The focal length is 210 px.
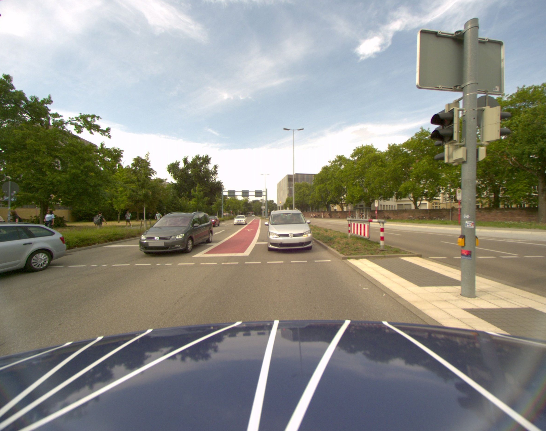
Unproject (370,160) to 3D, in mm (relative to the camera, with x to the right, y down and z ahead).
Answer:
(24753, -13838, 52714)

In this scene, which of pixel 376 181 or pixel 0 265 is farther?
pixel 376 181

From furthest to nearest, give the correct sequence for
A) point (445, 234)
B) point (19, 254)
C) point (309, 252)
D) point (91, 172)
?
point (91, 172)
point (445, 234)
point (309, 252)
point (19, 254)

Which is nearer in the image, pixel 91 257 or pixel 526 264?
pixel 526 264

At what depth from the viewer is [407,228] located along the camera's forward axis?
22.3m

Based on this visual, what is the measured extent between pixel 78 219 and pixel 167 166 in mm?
25899

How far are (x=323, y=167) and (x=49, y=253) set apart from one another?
213 feet

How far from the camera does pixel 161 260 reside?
26.4 ft

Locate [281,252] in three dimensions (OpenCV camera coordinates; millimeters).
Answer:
(342, 1332, 7674)

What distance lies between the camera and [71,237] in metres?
10.3

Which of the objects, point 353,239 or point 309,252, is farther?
point 353,239

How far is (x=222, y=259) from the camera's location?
26.0 feet

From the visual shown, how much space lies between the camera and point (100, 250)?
35.5ft

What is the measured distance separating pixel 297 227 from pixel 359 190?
41942 mm

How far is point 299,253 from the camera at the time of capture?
8470 mm

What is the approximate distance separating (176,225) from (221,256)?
3511 millimetres

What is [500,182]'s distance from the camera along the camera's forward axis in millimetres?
31088

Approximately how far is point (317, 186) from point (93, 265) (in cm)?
5623

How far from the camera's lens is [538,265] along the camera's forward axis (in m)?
5.88

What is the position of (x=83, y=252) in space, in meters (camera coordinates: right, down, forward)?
(-8.97, 1.77, 10.19)

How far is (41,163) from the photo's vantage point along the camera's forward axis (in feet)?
52.3

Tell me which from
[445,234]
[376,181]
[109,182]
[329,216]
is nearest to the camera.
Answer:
[445,234]

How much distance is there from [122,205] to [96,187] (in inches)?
504
